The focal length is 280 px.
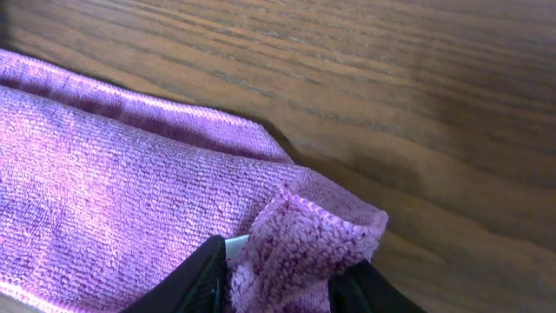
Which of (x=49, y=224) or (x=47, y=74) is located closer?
(x=49, y=224)

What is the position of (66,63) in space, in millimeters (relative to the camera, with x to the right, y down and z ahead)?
(-127, -56, 170)

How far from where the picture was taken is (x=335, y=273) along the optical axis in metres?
0.076

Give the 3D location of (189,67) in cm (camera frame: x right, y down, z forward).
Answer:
(-4.8, -5.0, 15.9)

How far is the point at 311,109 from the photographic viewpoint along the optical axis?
14.4 cm

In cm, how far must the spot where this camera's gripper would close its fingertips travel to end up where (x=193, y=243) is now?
4.1

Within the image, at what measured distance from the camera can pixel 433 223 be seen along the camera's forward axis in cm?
12.6

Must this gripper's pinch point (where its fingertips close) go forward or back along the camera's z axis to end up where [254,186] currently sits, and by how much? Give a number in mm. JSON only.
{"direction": "forward", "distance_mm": 25}

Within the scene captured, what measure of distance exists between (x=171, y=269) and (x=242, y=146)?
64 millimetres

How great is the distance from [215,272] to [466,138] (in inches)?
4.95

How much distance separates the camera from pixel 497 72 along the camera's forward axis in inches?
5.36

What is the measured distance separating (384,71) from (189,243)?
0.407ft

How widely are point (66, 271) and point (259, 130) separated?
10.7 cm

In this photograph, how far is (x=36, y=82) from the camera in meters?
0.170

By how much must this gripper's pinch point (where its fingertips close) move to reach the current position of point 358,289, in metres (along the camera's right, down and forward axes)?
(0.019, -0.005, -0.031)

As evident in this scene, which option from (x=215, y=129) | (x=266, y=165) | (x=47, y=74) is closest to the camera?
(x=266, y=165)

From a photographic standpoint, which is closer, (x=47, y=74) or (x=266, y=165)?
(x=266, y=165)

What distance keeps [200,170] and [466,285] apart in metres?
0.125

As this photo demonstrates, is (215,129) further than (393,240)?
Yes

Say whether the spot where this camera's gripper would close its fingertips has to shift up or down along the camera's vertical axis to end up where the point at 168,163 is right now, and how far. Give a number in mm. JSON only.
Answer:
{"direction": "up", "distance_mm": 31}

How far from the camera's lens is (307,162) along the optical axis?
0.139 m

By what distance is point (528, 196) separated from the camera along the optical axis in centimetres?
12.3

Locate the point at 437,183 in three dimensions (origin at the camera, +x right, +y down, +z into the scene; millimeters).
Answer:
(75, 13, 129)

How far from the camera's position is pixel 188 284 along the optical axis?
2.41 inches

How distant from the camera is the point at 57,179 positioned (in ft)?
0.438

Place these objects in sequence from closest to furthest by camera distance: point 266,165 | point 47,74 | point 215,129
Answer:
point 266,165
point 215,129
point 47,74

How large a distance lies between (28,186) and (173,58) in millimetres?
97
